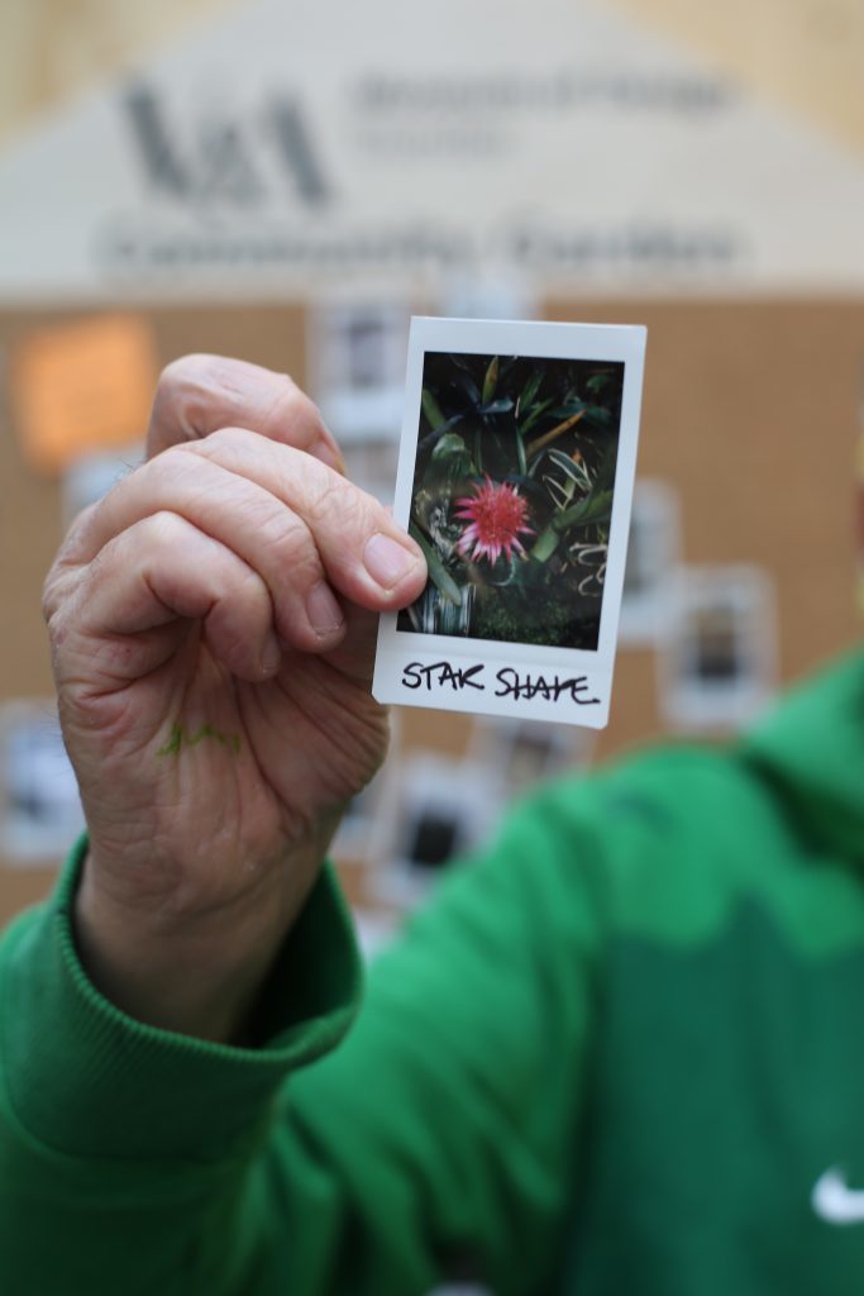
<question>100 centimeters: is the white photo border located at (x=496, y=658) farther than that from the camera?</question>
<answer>no</answer>
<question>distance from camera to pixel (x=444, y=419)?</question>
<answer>~41.4 centimeters</answer>
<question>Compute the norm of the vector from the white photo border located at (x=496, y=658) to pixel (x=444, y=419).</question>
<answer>~5.5 centimeters</answer>
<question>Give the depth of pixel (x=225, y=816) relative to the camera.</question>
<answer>~44.5 centimeters</answer>
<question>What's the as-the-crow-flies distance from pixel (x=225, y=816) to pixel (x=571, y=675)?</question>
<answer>~9.5 centimeters</answer>
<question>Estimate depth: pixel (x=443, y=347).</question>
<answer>~41.4 centimeters</answer>
